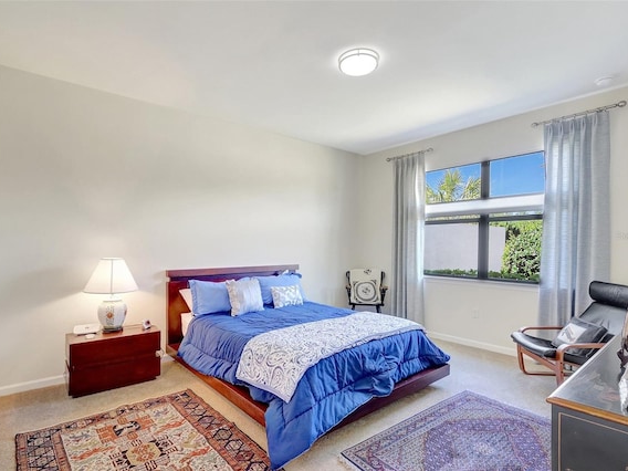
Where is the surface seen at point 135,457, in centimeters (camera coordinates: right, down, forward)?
(-109, 135, 203)

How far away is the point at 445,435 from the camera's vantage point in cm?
238

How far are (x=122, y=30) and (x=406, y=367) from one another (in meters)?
3.38

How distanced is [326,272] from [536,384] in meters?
2.94

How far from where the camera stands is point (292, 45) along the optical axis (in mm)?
2564

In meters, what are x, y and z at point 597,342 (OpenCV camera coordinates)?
(2.37, 0.89, 2.93)

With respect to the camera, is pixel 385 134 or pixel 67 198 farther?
pixel 385 134

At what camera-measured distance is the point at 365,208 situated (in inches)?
227

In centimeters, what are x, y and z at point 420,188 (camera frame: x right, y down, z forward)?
(152, -67, 492)

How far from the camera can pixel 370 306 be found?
17.8ft

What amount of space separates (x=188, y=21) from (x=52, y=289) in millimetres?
2609

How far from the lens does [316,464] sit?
6.68 ft

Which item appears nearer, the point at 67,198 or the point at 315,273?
the point at 67,198

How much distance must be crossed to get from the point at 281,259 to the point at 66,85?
10.0ft

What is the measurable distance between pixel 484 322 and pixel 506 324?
0.25m

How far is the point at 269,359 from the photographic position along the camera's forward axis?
2373mm

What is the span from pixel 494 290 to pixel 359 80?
2973 mm

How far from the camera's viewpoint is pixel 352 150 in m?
5.62

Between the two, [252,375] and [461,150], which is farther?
[461,150]

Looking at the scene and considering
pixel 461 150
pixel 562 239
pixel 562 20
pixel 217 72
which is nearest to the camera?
pixel 562 20

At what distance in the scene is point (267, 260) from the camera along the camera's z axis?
4608 millimetres

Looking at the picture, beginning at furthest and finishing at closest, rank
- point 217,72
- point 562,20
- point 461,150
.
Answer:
point 461,150
point 217,72
point 562,20

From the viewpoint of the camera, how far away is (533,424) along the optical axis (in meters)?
2.52
